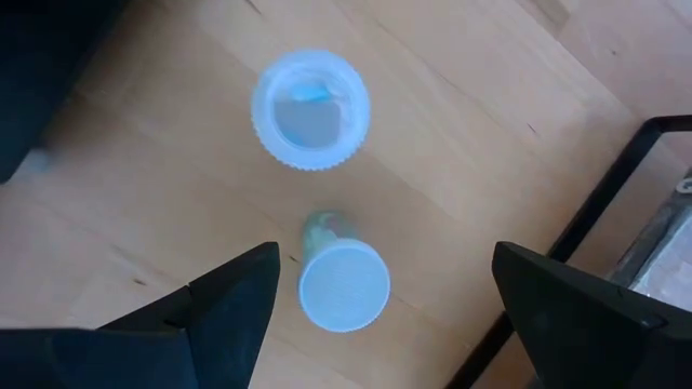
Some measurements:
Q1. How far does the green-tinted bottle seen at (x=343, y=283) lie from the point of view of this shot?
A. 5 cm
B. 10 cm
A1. B

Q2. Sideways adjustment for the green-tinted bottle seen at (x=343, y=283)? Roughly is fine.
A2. Left by 1 cm.

